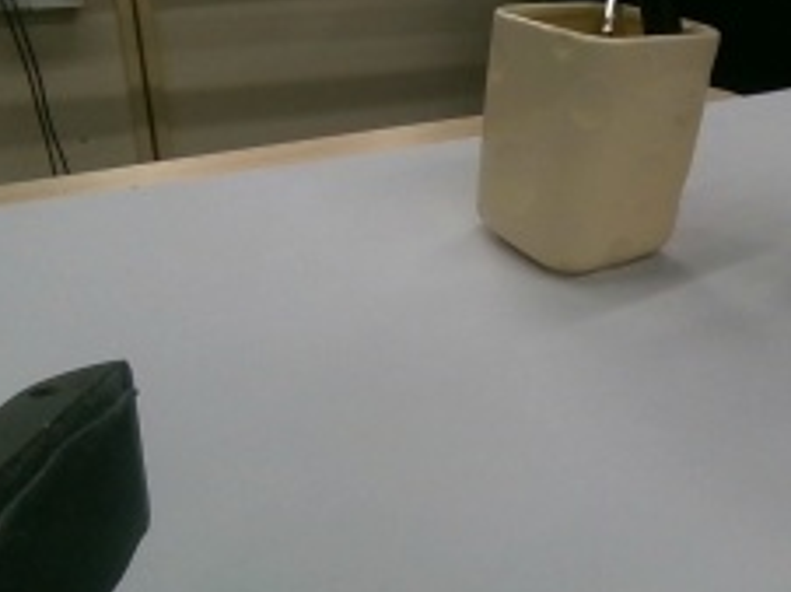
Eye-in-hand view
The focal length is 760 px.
the cream square cup measured width = 0.09 m
the cream square cup camera distance = 0.31 m
